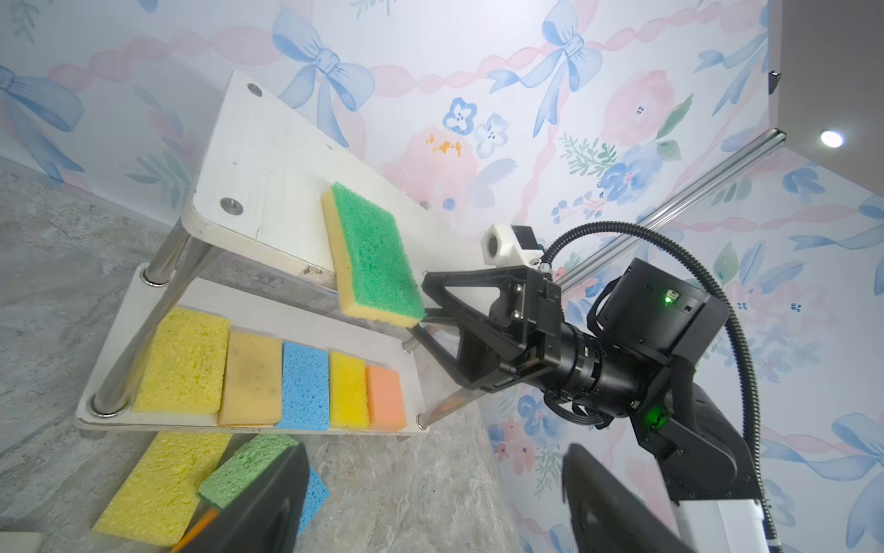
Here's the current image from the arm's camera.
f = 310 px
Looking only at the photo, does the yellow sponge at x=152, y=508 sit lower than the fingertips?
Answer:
yes
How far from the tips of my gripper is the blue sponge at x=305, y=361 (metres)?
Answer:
0.447 m
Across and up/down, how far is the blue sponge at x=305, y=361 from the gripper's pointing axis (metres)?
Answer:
left 0.199 m; down 0.233 m
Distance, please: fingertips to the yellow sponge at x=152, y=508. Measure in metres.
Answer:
0.420 m
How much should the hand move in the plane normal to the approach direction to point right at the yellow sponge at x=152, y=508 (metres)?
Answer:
left 0.300 m; down 0.260 m
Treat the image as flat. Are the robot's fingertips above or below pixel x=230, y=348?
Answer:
below
